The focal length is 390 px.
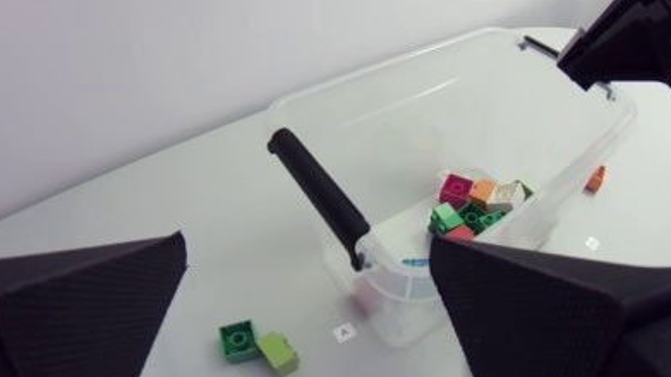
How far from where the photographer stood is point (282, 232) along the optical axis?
1.414ft

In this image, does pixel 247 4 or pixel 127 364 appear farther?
pixel 247 4

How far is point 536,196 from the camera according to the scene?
0.212 meters

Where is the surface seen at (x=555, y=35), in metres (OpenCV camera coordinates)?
(0.511, -0.332, 0.738)

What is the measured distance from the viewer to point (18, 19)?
33.0 cm

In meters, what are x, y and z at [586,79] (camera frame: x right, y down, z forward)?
(0.165, -0.065, 0.209)

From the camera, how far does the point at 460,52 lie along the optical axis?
0.358 metres

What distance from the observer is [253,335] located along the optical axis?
330 millimetres

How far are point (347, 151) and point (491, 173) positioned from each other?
22.2 cm

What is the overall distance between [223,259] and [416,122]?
249 mm

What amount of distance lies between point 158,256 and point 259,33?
512 millimetres

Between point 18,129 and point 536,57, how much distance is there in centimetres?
65.8

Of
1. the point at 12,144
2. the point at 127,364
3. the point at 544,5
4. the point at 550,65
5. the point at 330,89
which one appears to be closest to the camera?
the point at 127,364

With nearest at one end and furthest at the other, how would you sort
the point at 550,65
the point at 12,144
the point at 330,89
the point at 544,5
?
the point at 330,89
the point at 550,65
the point at 12,144
the point at 544,5

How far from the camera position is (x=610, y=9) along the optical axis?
0.675 feet

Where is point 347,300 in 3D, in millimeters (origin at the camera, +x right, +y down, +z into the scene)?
(13, 110, 368)

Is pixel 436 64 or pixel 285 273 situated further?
pixel 285 273

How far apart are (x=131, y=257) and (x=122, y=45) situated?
1.566 ft

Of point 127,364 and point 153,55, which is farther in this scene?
point 153,55

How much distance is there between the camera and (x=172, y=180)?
500 mm

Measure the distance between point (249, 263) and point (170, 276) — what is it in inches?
12.66

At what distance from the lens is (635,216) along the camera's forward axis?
390 mm

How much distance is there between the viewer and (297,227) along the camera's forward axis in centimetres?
43.6
